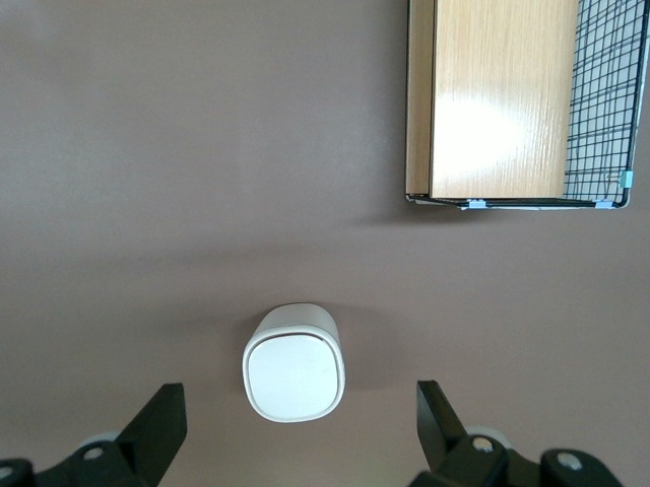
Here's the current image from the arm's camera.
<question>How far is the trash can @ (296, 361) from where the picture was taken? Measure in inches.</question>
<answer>20.2 inches.</answer>
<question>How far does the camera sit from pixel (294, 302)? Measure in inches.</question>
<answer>25.2 inches.</answer>
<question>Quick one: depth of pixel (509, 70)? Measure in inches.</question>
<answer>17.6 inches.</answer>
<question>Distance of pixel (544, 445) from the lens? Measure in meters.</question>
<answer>0.680 meters.</answer>
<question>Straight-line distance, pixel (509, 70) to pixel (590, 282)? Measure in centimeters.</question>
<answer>39.6 centimeters.</answer>
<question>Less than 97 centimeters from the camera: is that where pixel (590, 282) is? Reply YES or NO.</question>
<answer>YES.</answer>
